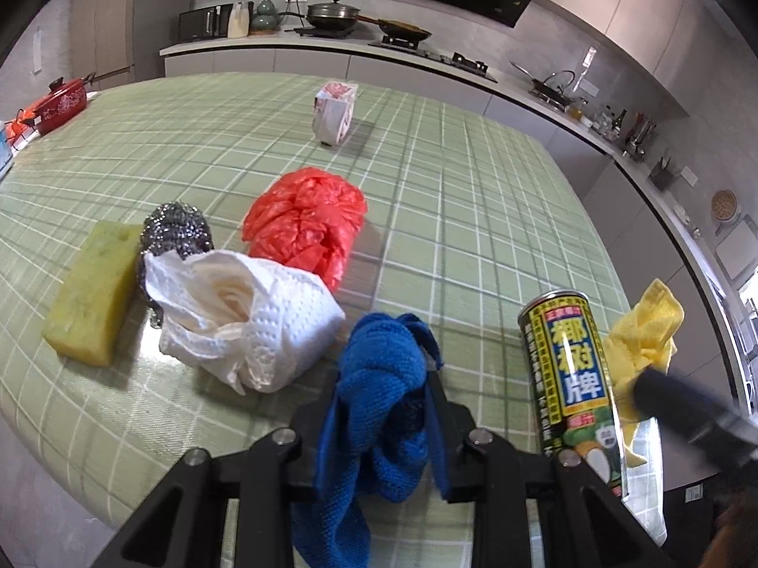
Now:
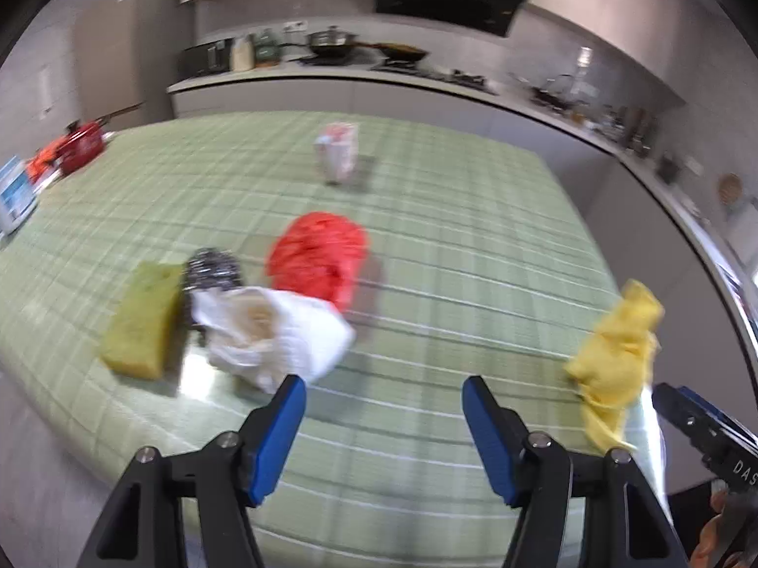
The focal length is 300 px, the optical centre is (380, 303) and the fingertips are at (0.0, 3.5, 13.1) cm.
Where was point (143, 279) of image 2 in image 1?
[98, 242]
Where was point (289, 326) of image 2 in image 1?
[266, 307]
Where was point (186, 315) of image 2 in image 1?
[141, 286]
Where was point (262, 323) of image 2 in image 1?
[231, 302]
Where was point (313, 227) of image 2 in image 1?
[303, 184]
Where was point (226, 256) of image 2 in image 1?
[191, 214]
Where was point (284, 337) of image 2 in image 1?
[258, 321]
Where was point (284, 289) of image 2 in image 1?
[261, 257]
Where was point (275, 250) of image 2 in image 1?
[255, 210]
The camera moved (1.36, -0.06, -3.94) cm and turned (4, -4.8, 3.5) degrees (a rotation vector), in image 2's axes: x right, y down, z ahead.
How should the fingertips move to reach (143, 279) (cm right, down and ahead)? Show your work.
Same point in image 1: (98, 242)
Lens distortion: too large to triangulate
Estimated depth ~ 18.9 cm
Right of the camera ~ -19.5 cm
Down from the camera ~ -1.9 cm
From the fingertips = (right, down, depth) - fingertips = (-19.5, -1.9, 18.9) - (0.0, 3.5, 13.1) = (-19.5, -5.4, 5.8) cm
Would closing now pinch that exact spot? no
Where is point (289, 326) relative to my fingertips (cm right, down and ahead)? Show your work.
Same point in image 1: (266, 307)
Lens distortion: small
Without the rotation = (266, 307) rotated by (-4, 4.8, -3.5) degrees = (295, 334)
Shift in y = 334 - 326 = 8 px, too small to triangulate
Estimated depth ~ 15.6 cm
Right of the camera ~ -4.9 cm
Down from the camera ~ 1.2 cm
From the fingertips = (right, down, depth) - fingertips = (-4.9, 1.2, 15.6) - (0.0, 3.5, 13.1) = (-4.9, -2.3, 2.5) cm
Would closing now pinch that exact spot? no
